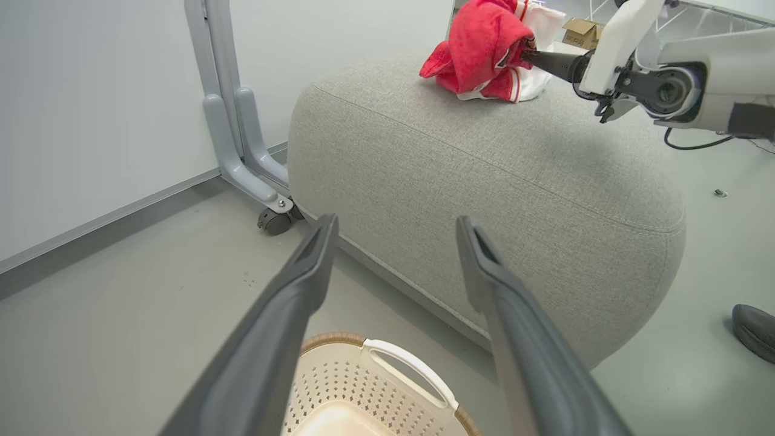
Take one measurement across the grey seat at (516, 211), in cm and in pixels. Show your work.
Actual size ≈ 52.6 cm
Endpoints: (287, 157), (683, 252)
Size in the image = √((683 - 287)² + (252 - 157)²) = 407 px
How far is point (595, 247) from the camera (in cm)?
28.9
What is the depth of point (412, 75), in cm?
43.6
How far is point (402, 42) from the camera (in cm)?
103.4
